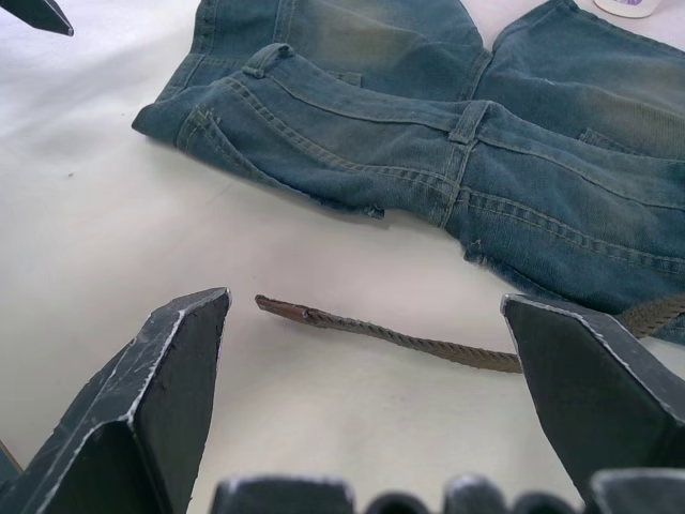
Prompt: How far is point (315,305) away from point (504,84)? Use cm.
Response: Just about 23.6 centimeters.

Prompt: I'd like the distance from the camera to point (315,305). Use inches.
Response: About 8.8 inches from the camera.

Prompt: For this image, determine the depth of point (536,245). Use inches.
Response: Maybe 9.5 inches.

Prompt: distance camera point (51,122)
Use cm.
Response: Around 30.6 centimeters.

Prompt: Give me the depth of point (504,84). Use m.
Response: The camera is 0.325 meters from point (504,84).

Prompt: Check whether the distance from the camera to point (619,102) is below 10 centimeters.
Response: nope

